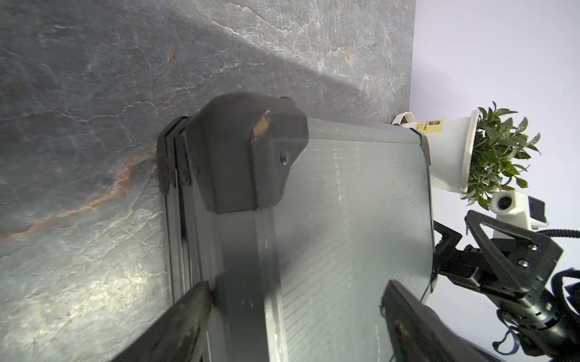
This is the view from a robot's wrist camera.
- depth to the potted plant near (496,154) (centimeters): 33.4
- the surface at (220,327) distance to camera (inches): 3.6
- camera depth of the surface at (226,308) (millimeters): 88
